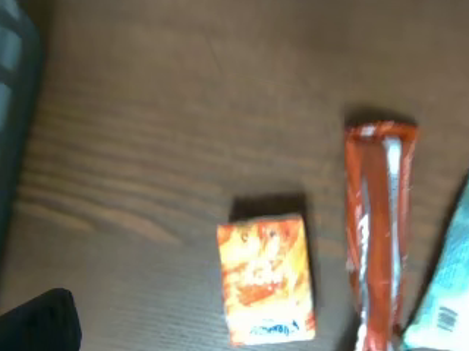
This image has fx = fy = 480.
1. Someone behind the camera is looking at the pale green packet at pixel (468,323). Which way should they turn their head to see the orange packet at pixel (263,243), left or right?
left
2. After the pale green packet at pixel (468,323) and the orange packet at pixel (263,243) trade places, the pale green packet at pixel (468,323) ends up on which side of where it started in the image, right or left?
left
